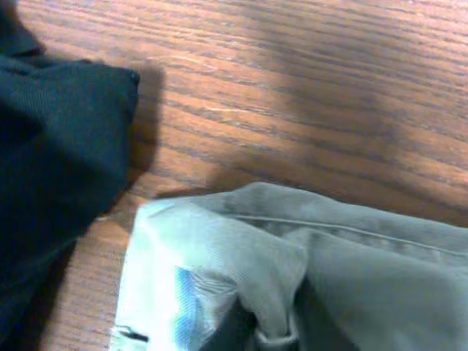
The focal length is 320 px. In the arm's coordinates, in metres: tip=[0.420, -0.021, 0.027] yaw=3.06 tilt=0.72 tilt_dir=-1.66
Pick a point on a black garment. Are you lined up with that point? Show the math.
Black garment: pixel (46, 110)
Where the gripper would land if lowered vertically: (267, 280)
Offset right in the image ≈ -0.076 m
Offset up in the image ≈ 0.056 m
Image right, in the arm's axes = (cos(yaw), sin(yaw)) = (cos(3.06), sin(3.06)) = (-0.997, 0.082)
Image up, in the arm's axes = (-sin(yaw), cos(yaw)) = (-0.082, -0.997)
Move = offset right × image right + offset up × image up = -0.076 × (-0.997, 0.082) + 0.056 × (-0.082, -0.997) = (0.071, -0.062) m
Target = tip + move = (0.420, -0.021) + (0.071, -0.062) = (0.491, -0.083) m
Distance to move = √(0.071² + (-0.062)²) = 0.094 m
Lined up (within 0.02 m)? 0.094 ≥ 0.02, so no
